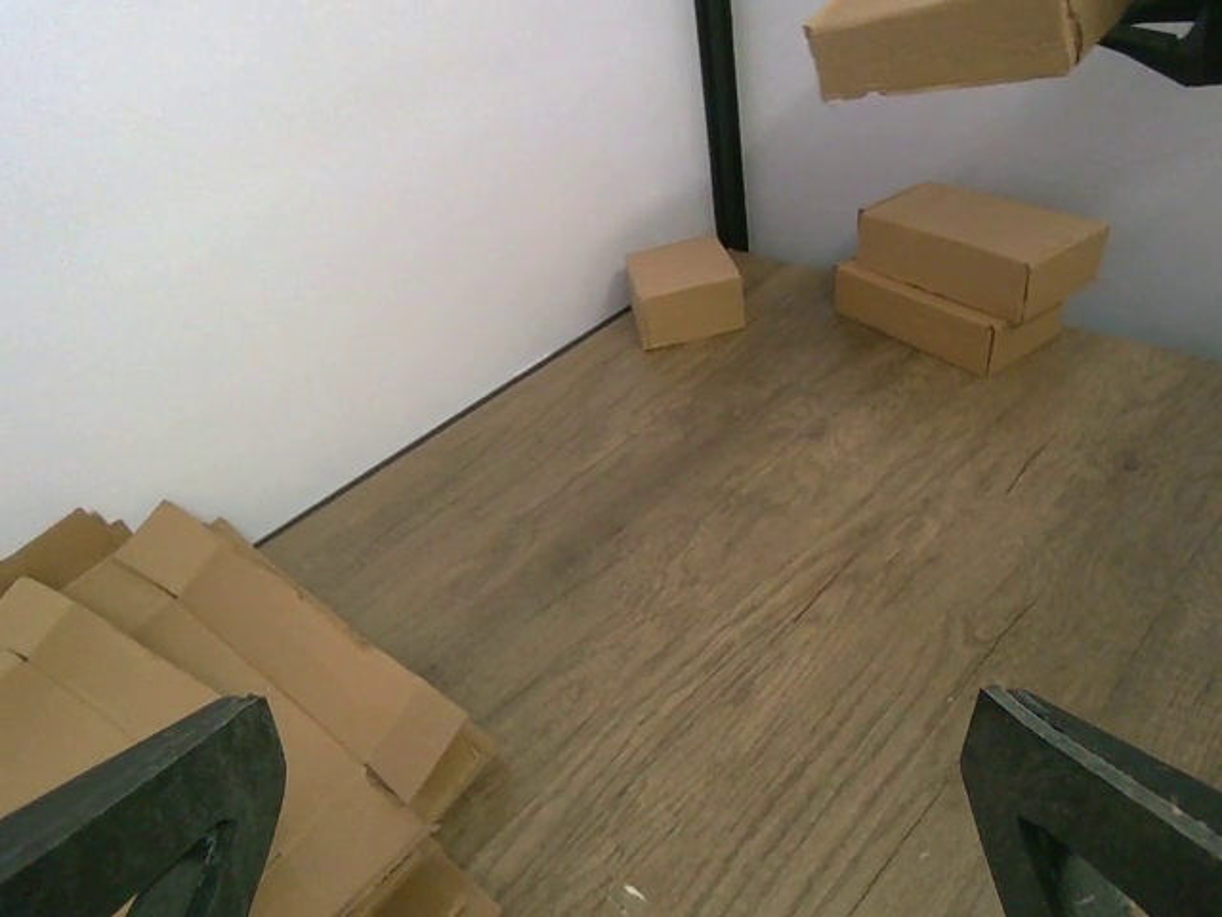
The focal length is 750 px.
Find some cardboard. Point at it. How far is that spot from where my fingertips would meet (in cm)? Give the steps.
Where the fingertips would meet: pixel (623, 737), depth ≈ 9.5 cm
Cardboard: pixel (871, 46), depth ≈ 48.9 cm
Ahead = object depth - fingertip depth = 48.9 - 9.5 = 39.4 cm
Right of the fingertips ≈ 16.6 cm
Down from the fingertips ≈ -31.0 cm
Distance = √(ahead² + right² + down²) = √(39.4² + 16.6² + (-31.0)²) = 52.8 cm
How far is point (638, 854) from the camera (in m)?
0.386
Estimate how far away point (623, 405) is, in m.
0.706
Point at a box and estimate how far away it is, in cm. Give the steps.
Position in the image: (999, 256)
Edges: (859, 225), (1091, 280)
Size in the image = √((1091 - 859)² + (280 - 225)²) = 238 px
Physical size ≈ 19.8 cm
Depth = focal length × physical size / size in the image = 750 × 19.8 / 238 = 62.4 cm
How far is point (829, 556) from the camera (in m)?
0.517
